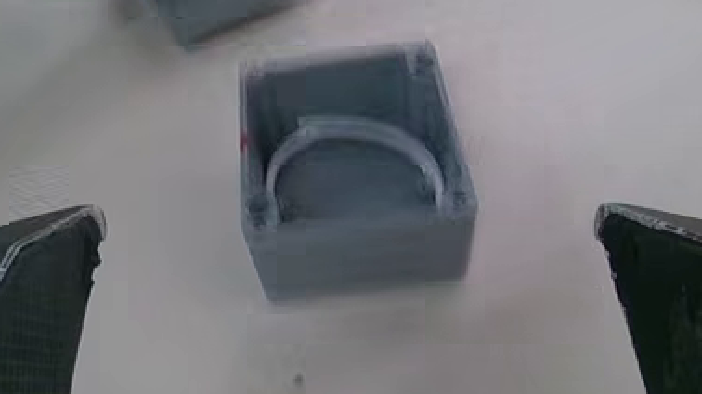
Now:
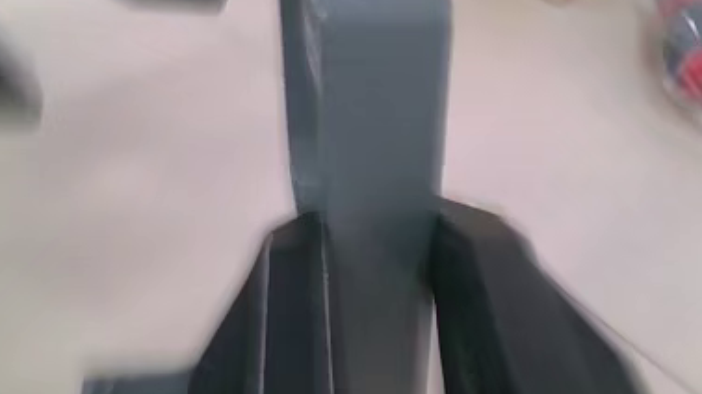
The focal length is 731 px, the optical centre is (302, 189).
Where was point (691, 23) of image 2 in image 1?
out of view
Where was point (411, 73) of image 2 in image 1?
moved
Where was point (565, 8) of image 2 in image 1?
out of view
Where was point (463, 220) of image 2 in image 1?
on the gripper
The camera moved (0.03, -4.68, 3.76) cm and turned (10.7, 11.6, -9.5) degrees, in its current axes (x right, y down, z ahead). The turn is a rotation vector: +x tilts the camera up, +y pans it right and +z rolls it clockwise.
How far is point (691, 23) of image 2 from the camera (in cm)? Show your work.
Match in image 1: out of view, so can't triangulate
Depth ≈ 46.5 cm
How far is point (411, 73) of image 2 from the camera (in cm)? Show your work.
Match in image 1: it moved, so can't triangulate
Depth ≈ 8.2 cm
